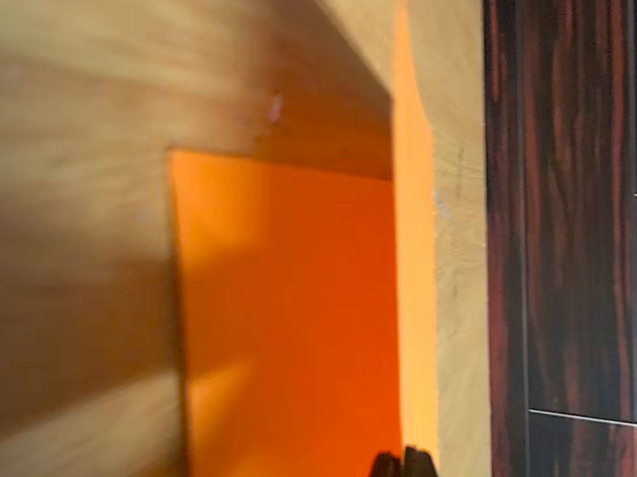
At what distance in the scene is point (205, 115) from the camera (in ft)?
0.321

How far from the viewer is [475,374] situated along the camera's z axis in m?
0.384

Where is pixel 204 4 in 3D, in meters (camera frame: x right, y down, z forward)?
(-0.023, -0.046, 0.096)

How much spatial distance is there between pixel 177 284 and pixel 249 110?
0.139 feet

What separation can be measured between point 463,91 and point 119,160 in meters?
0.311

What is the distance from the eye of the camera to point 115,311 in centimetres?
8.2

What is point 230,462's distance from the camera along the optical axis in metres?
0.107

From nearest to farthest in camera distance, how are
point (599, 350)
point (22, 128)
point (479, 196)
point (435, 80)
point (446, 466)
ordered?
point (22, 128), point (435, 80), point (446, 466), point (479, 196), point (599, 350)

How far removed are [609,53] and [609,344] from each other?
0.935 ft

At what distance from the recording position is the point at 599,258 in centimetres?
42.7

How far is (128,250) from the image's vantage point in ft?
0.273

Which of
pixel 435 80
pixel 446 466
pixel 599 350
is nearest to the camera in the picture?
pixel 435 80

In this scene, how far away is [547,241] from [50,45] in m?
0.479

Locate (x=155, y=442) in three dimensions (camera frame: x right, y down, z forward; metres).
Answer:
(-0.029, 0.035, 0.089)

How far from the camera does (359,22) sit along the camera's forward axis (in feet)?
0.532

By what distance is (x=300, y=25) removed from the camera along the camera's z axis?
129 mm

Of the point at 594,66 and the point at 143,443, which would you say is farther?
the point at 594,66

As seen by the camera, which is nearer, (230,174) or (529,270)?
(230,174)

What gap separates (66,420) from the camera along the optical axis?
75 millimetres

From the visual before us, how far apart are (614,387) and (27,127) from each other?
1.755 feet

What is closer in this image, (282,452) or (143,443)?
(143,443)

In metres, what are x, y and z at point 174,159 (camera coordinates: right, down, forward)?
(-0.027, -0.014, 0.091)

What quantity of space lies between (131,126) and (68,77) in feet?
0.038
